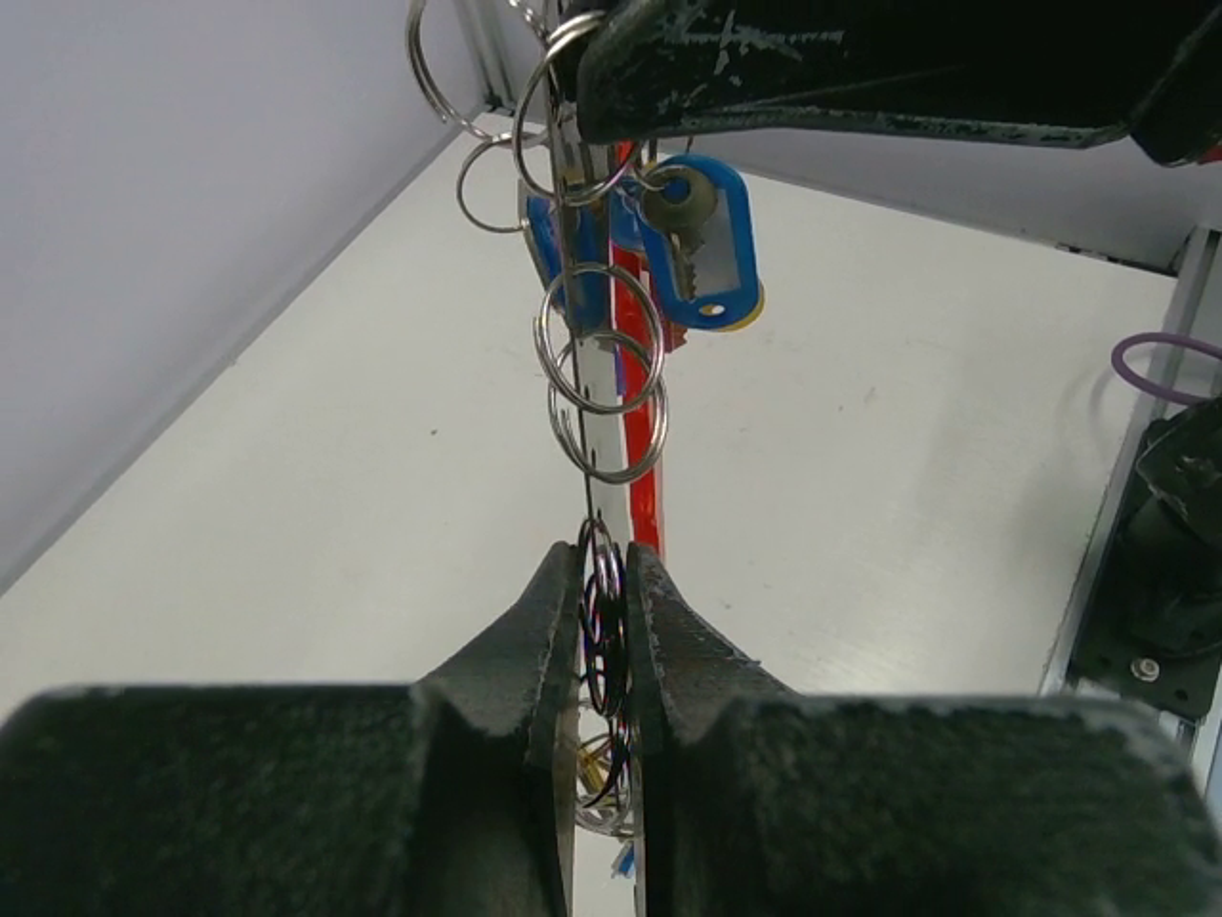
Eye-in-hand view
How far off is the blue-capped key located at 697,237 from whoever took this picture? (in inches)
4.6 inches.
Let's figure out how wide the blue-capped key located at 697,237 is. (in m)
0.017 meters.
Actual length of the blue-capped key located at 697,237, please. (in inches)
1.1 inches.
